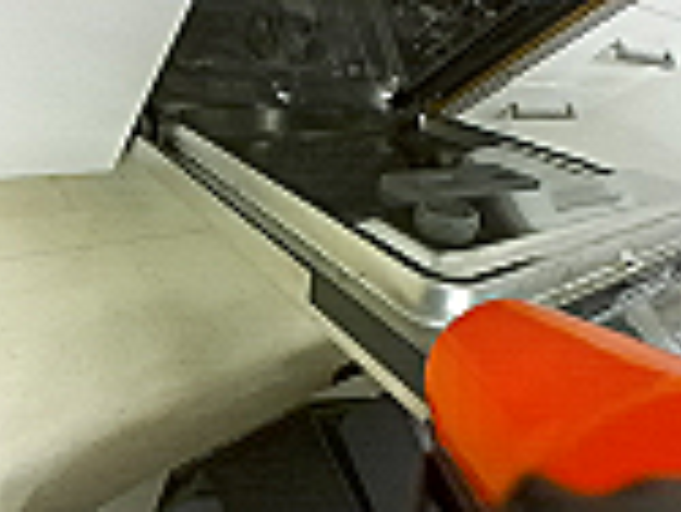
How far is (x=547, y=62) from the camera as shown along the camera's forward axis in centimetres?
86.7

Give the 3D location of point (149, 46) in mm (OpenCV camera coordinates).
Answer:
(-229, -253, 609)

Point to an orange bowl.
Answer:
[623, 411]

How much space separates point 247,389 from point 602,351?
0.92 metres

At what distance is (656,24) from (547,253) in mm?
696

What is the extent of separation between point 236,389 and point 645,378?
925 mm

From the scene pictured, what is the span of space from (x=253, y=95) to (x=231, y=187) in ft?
1.41

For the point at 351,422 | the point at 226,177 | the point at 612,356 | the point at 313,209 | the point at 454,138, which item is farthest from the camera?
the point at 454,138

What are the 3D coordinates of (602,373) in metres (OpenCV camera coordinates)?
(0.058, 0.026, 0.107)

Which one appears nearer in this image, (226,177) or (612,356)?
(612,356)

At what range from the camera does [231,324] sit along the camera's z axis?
0.98 m

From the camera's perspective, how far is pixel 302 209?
0.44 m

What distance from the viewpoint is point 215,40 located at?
91.3 centimetres

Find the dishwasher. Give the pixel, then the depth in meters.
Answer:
(433, 220), 0.386 meters

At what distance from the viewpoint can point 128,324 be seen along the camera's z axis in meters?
0.88

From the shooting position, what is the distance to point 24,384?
79.0 centimetres

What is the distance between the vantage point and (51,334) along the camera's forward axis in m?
0.82

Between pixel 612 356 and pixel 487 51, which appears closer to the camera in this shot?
pixel 612 356

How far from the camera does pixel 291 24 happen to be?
1011 millimetres
